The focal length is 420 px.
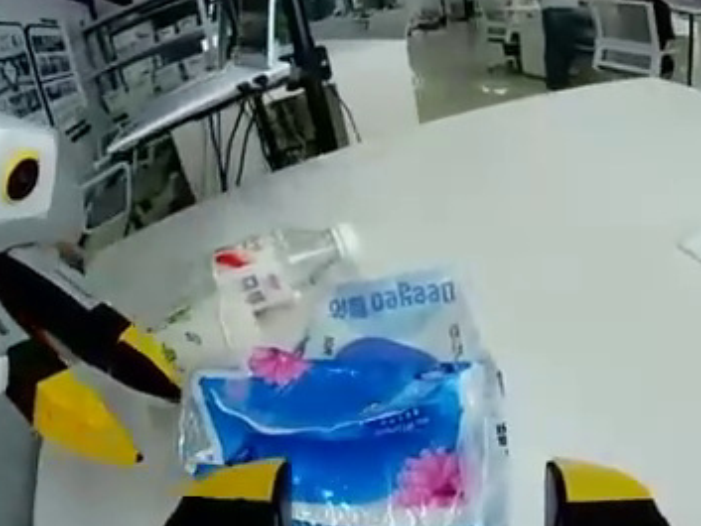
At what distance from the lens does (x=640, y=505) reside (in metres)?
0.06

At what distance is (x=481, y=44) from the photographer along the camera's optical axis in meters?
4.12

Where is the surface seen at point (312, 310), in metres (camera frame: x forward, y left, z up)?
(0.331, 0.030, -0.038)

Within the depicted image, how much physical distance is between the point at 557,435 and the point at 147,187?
207.8 cm

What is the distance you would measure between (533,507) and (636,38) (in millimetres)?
2963

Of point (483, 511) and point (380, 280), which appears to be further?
point (380, 280)

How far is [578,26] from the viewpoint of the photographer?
247.3 centimetres

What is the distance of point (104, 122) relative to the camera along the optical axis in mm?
3507

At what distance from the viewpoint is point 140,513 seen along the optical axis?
0.21 m

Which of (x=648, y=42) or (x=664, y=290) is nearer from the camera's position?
(x=664, y=290)

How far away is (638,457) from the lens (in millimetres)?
164

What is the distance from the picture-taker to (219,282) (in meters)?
0.31

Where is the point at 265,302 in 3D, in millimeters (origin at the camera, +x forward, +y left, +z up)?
(324, 67, -31)

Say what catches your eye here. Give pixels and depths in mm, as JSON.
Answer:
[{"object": "bottle", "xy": [259, 274], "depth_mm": 314}, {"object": "pack", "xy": [368, 439], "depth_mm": 170}]

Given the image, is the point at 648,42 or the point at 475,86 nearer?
the point at 648,42

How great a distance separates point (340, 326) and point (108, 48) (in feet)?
15.89

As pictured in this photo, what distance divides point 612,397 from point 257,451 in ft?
0.64

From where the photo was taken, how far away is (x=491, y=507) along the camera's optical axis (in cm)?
14.7
